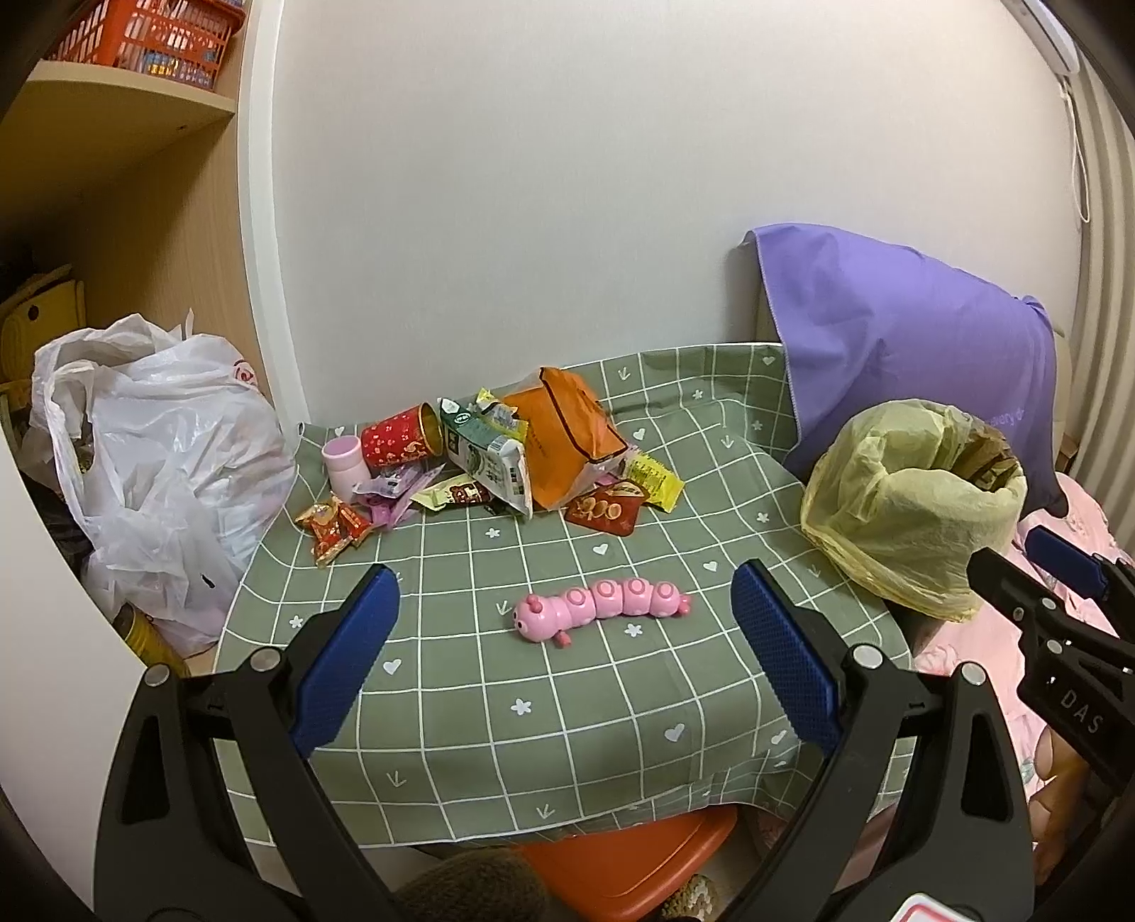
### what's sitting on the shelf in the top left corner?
an orange-red plastic basket

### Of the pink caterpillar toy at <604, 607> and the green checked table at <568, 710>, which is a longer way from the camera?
pink caterpillar toy

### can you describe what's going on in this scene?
a gripper is reaching toward a table covered with a green checked cloth, where a pink segmented toy lies in front of a pile of snack wrappers and packaging. a full white plastic bag is on the left, and a bin lined with a yellow bag is on the right near a purple cloth. there's a plain pale wall behind it all.

